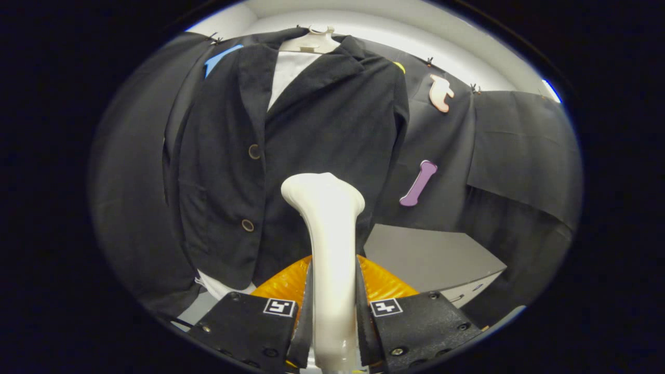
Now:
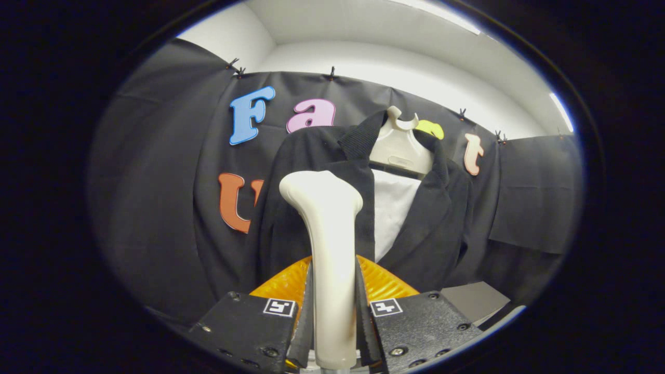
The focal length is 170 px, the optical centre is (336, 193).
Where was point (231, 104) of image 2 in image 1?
[205, 63]
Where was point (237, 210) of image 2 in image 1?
hidden
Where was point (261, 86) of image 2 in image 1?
[233, 46]
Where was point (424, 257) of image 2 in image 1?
[330, 115]
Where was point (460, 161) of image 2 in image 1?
[425, 97]
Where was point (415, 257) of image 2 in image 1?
[317, 112]
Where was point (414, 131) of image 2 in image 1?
[333, 37]
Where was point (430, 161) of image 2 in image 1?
[341, 48]
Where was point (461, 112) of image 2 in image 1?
[428, 60]
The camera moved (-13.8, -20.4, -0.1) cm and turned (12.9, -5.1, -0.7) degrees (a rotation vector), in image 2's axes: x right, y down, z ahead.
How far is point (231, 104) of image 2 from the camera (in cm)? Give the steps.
In image 1: (205, 63)
Lens distortion: too large to triangulate
Depth by eye ≈ 64.4 cm
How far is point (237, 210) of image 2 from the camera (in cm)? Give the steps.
In image 1: hidden, so can't triangulate
Depth by eye ≈ 67.0 cm
